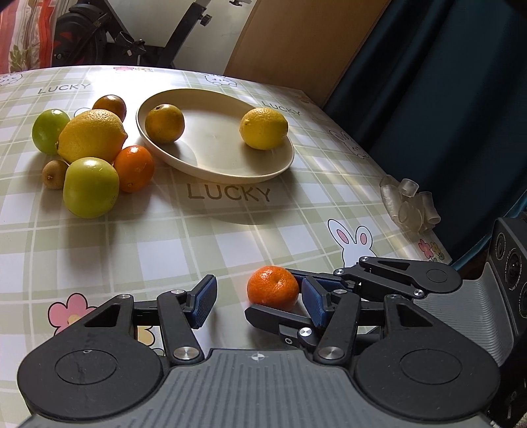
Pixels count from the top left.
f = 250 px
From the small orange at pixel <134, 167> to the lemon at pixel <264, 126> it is 6 inches.
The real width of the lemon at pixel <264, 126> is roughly 2 inches.
